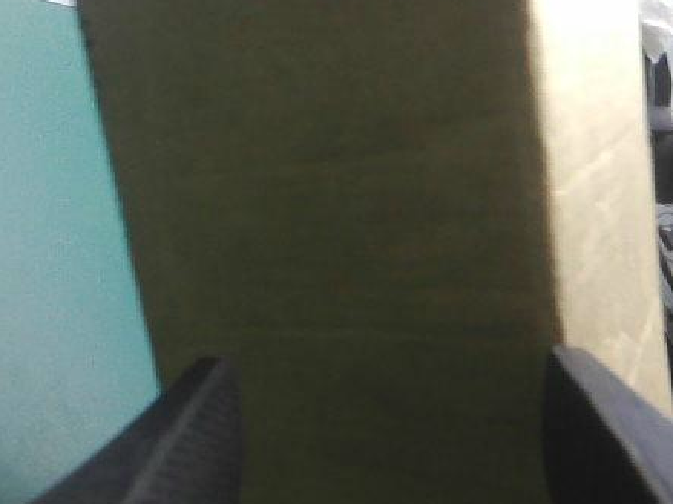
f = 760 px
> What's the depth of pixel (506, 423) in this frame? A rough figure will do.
12cm.
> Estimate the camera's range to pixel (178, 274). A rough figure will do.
14cm.
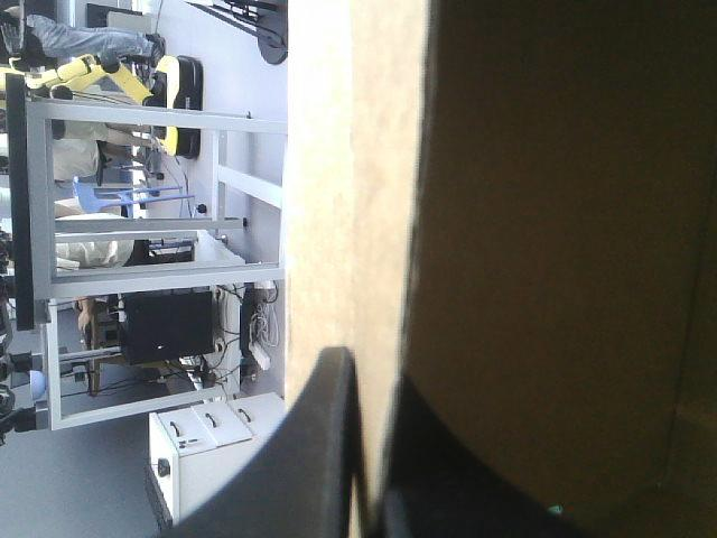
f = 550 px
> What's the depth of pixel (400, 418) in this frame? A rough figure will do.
9cm.
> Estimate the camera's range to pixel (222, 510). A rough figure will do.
6cm.
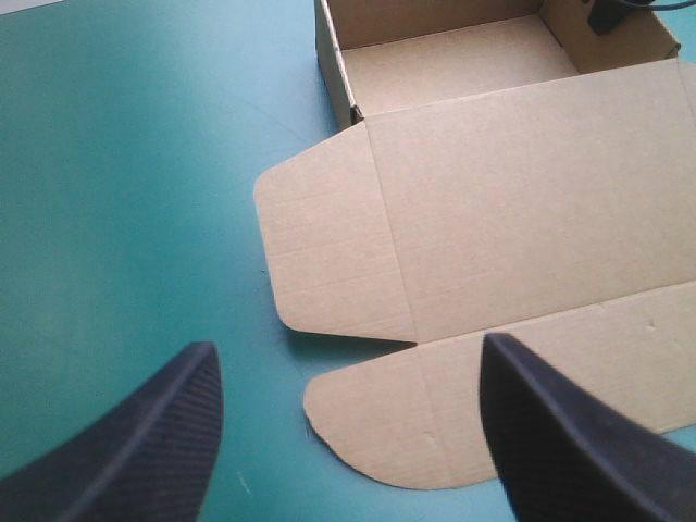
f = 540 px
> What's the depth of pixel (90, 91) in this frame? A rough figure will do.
57cm.
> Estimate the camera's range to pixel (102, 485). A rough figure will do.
7cm.
